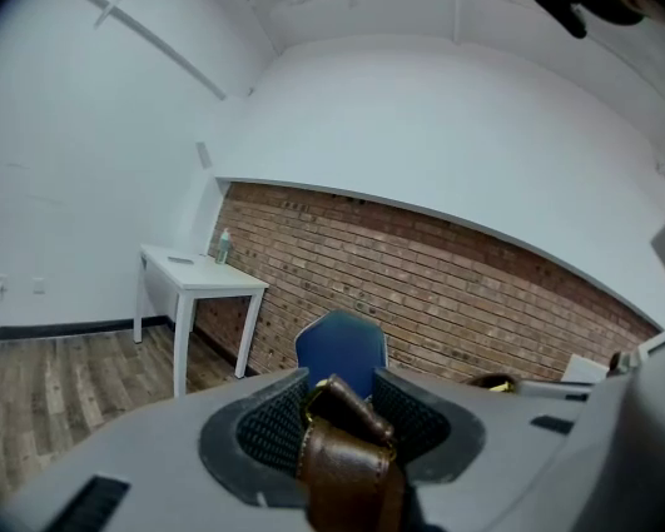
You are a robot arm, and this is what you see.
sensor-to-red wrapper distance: Red wrapper not found
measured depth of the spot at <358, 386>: 743 mm
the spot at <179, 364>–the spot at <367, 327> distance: 945 mm
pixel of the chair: <341, 342>
